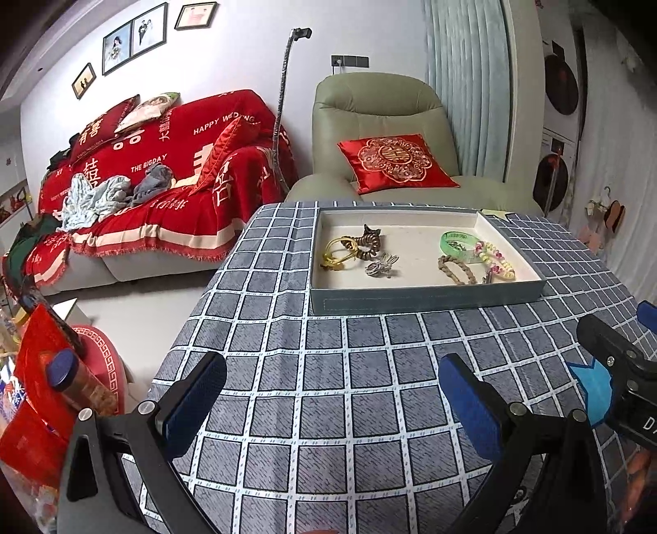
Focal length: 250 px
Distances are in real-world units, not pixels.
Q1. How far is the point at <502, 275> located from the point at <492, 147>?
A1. Approximately 1094 mm.

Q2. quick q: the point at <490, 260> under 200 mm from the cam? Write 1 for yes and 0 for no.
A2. 0

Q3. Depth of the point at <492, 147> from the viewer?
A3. Approximately 941 mm.

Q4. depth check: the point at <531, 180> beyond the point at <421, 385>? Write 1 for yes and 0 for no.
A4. 1

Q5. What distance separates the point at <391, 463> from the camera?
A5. Approximately 137 mm.

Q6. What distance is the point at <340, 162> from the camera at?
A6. Approximately 1089 mm.

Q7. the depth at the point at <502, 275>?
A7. Approximately 278 mm.

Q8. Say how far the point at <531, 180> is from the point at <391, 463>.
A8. Approximately 1563 mm.

